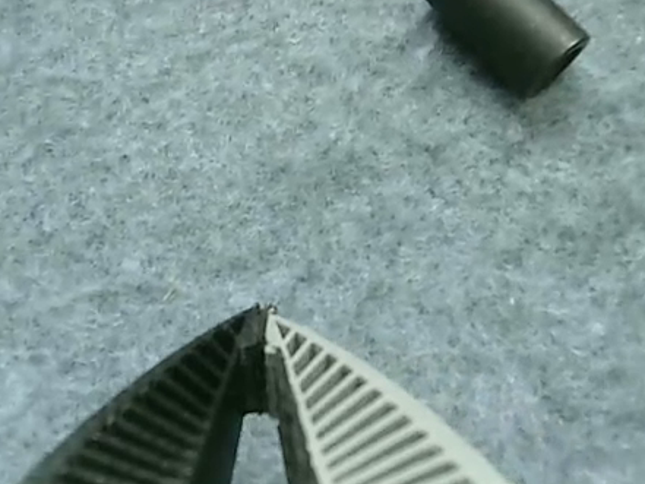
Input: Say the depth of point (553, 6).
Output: about 5.3 inches
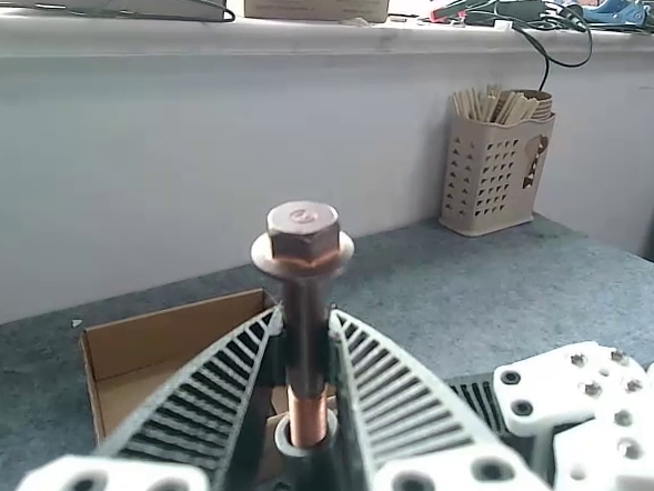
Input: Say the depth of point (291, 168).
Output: about 22.8 inches
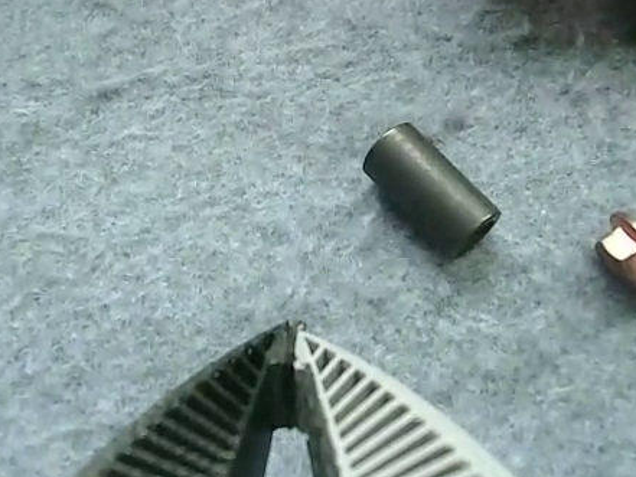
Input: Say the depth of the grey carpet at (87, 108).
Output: about 7.8 inches
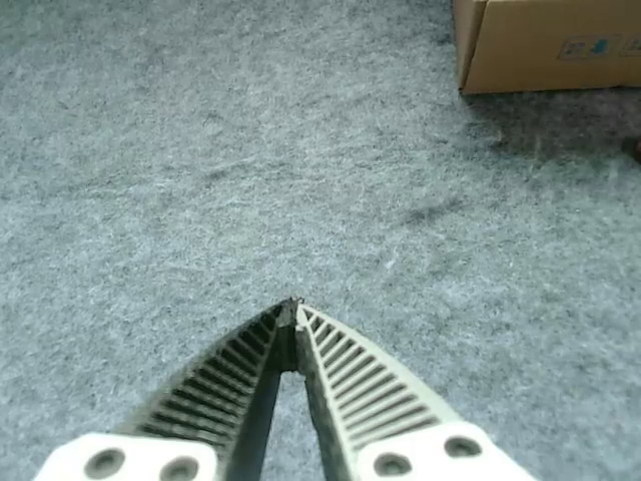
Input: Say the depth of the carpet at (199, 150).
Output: about 8.4 inches
